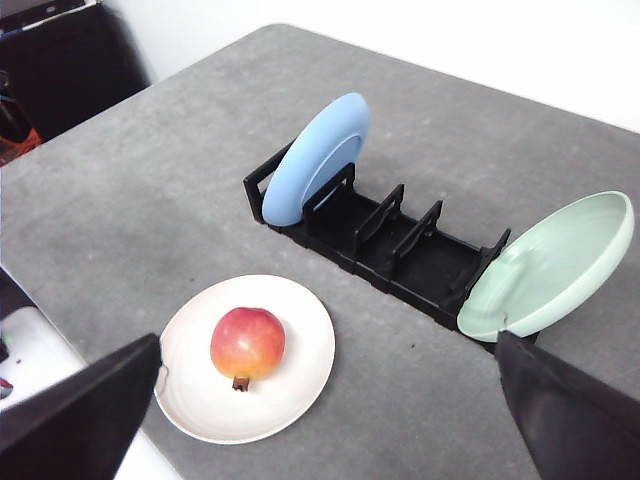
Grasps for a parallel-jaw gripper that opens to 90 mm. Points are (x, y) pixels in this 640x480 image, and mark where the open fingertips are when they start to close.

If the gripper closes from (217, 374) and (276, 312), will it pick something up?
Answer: Yes

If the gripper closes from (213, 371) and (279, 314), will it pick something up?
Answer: Yes

